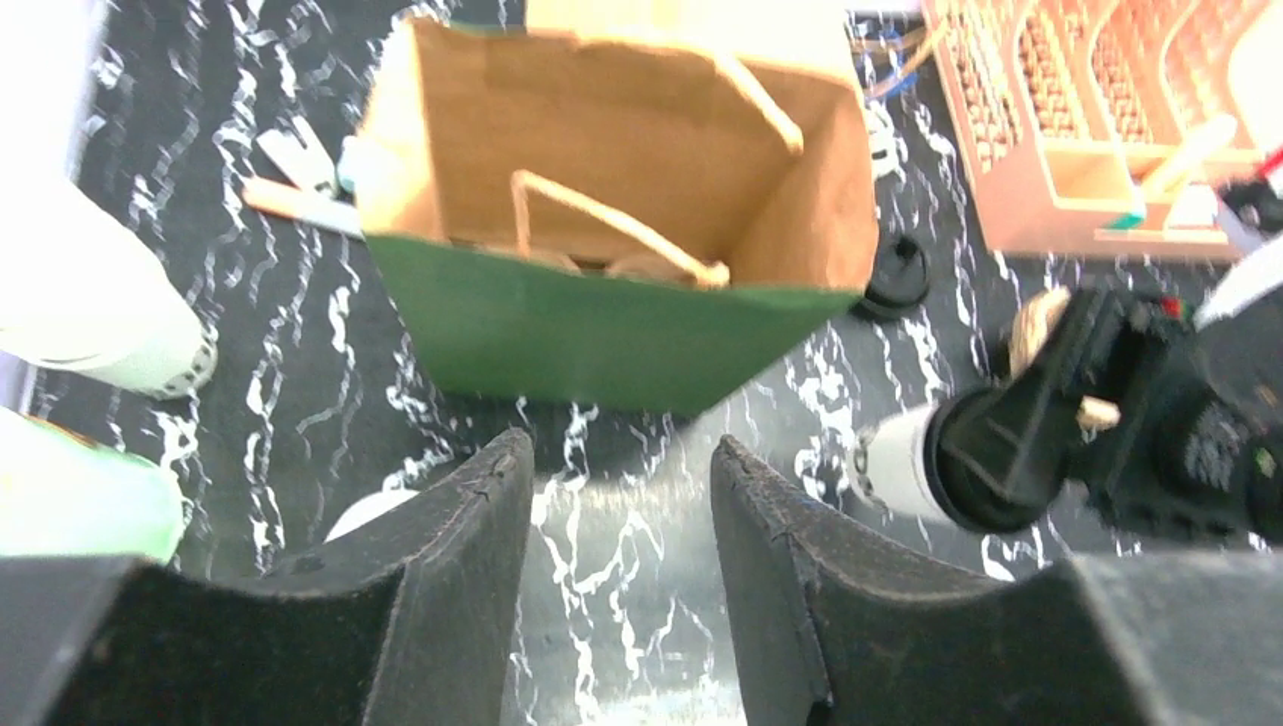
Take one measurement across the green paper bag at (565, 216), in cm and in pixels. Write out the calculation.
True size ≈ 22.4 cm
Opposite edges: (357, 201), (876, 239)
Apparent size = √((876 − 357)² + (239 − 201)²) = 520 px
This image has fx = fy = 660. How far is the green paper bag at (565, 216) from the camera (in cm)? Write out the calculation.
Depth = focal length × true size / apparent size = 660 × 22.4 / 520 = 28.4 cm
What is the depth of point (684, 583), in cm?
48.8
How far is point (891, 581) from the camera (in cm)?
6.7
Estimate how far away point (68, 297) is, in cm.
32.1
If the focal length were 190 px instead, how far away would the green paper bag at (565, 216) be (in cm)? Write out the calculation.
Depth = focal length × true size / apparent size = 190 × 22.4 / 520 = 8.2 cm
